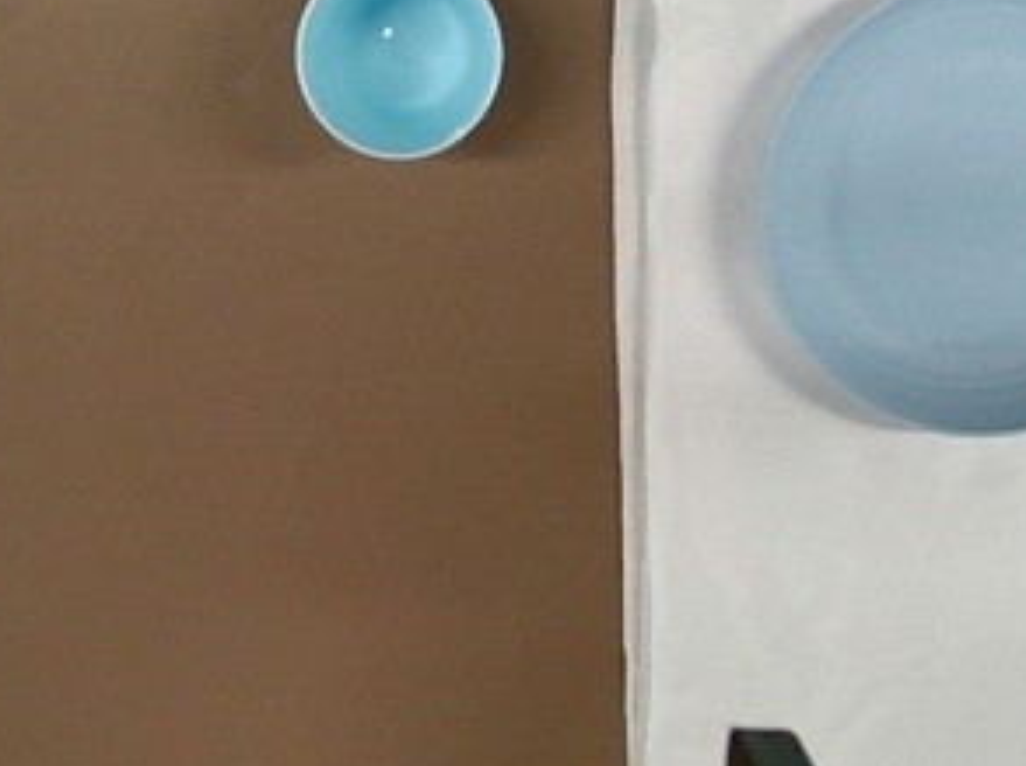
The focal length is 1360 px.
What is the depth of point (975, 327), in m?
0.589
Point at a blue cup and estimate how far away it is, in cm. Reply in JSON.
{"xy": [400, 57], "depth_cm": 57.6}
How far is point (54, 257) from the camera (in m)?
0.596
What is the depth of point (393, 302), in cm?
59.7
